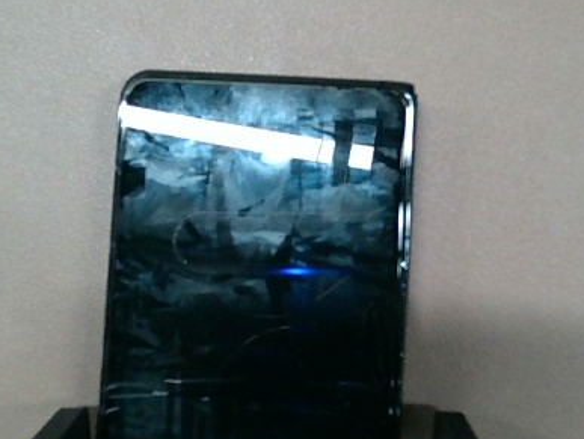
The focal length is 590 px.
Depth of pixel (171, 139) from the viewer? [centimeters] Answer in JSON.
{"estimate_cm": 14.0}
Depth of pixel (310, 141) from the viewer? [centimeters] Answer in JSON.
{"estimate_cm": 13.9}
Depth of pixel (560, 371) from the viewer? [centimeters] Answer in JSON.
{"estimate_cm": 14.7}
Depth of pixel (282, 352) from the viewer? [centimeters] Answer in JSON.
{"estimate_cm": 13.8}
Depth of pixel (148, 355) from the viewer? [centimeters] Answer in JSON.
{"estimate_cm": 13.9}
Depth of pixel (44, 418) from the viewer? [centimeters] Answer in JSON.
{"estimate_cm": 15.1}
